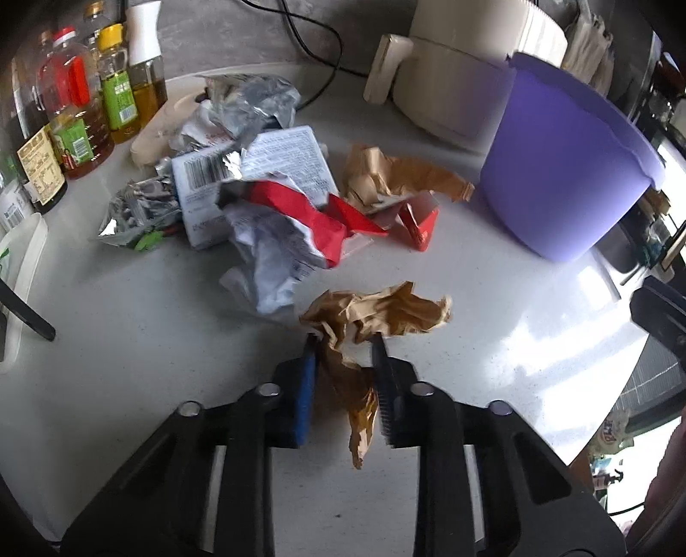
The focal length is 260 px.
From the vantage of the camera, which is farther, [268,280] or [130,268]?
[130,268]

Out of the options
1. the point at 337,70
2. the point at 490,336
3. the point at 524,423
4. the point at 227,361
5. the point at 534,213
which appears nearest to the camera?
the point at 524,423

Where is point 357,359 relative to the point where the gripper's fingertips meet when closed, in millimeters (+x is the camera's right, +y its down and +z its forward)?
(8, 11, 6)

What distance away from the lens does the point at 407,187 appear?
0.697 ft

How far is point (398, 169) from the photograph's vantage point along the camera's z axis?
0.706 feet

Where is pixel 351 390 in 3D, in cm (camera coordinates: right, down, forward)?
(0.4, 5.0, 10.6)

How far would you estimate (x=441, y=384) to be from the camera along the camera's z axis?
134 millimetres

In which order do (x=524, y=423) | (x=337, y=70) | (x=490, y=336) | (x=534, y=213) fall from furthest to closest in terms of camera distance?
(x=337, y=70)
(x=534, y=213)
(x=490, y=336)
(x=524, y=423)

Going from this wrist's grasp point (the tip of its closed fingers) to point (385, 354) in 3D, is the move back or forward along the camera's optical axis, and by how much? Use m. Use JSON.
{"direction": "back", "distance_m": 0.030}

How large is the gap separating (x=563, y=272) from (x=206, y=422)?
1.042ft

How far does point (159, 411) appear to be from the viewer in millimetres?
101

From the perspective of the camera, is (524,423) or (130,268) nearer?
(524,423)

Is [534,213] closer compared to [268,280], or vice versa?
[268,280]

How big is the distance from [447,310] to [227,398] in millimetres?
121

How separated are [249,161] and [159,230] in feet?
0.246

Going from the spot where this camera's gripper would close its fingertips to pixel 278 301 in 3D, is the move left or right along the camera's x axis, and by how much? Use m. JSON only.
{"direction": "left", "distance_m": 0.030}

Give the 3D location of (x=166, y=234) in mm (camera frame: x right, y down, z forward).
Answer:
(-122, -28, 152)

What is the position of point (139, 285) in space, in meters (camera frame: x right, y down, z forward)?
(-0.136, 0.007, 0.138)

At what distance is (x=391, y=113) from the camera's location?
0.346 m

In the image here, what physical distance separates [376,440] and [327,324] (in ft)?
0.215

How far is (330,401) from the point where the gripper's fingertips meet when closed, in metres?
0.031

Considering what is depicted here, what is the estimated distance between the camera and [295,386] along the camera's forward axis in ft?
0.266

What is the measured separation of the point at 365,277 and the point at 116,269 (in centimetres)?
18.3

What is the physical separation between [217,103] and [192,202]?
0.277ft

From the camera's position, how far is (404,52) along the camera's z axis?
240mm

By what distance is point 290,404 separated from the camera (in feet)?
0.242

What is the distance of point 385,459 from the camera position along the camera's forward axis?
0.353 feet
